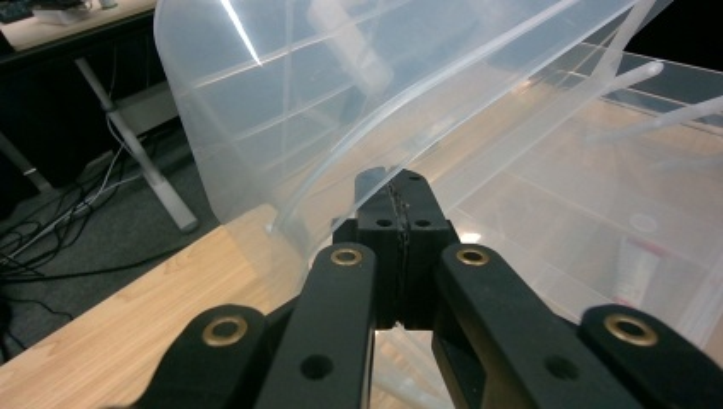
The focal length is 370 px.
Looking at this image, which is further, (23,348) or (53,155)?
(53,155)

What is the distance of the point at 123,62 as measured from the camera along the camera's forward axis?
1.529m

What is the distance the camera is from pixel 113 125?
140.3 cm

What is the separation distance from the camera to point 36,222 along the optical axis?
1.529m

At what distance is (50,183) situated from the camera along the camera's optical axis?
1.663 m

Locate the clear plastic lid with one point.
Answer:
(282, 94)

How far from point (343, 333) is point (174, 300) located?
0.378 metres

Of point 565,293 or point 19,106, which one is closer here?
point 565,293

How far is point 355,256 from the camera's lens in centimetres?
8.0

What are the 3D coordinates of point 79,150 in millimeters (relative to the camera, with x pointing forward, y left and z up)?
(1702, 1310, 252)

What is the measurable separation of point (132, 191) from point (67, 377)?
4.911ft

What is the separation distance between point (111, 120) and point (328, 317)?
63.83 inches

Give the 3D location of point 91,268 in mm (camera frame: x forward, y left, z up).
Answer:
(1318, 972, -228)

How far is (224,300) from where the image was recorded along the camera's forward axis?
370 millimetres

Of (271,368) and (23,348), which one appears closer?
(271,368)

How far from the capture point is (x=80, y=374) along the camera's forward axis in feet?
1.085

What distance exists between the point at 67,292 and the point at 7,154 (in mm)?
736

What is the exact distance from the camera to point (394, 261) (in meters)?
0.089
